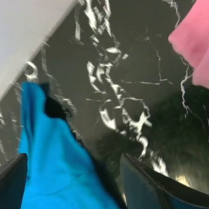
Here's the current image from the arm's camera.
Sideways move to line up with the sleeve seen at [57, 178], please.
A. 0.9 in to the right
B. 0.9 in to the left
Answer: B
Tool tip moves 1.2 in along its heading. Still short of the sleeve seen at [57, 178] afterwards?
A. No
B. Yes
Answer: B
